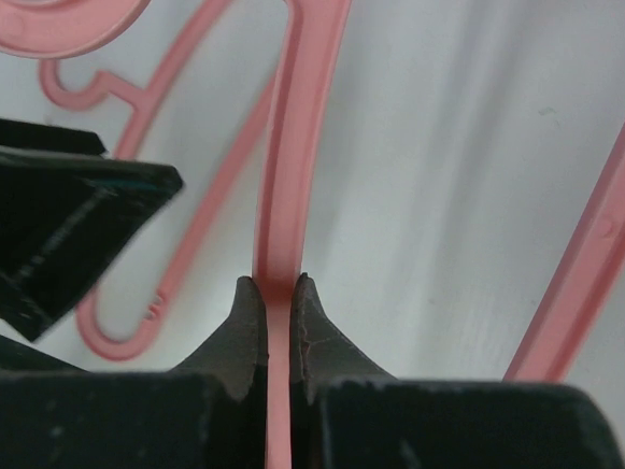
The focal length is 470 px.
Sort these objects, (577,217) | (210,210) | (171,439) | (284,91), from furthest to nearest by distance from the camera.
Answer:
(210,210) > (577,217) > (284,91) > (171,439)

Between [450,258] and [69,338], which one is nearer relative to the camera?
[450,258]

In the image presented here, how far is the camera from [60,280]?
168 millimetres

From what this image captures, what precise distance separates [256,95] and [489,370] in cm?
27.7

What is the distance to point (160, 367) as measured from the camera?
38.6 cm

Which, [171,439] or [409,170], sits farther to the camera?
[409,170]

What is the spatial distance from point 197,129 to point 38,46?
27.2cm

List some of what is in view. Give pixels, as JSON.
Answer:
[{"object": "pink hanger", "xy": [304, 114]}]

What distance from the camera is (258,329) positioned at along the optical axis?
0.099 m

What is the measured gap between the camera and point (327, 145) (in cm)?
36.7

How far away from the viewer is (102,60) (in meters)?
0.403

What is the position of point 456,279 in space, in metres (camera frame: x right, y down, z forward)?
(0.105, 0.033, 0.349)

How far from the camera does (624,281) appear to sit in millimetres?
330

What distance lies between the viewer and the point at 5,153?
0.146m

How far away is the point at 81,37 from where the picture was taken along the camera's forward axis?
4.70 inches

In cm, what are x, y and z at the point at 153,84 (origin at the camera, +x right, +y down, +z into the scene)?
(-13.8, -13.0, 39.4)

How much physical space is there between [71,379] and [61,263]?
153mm
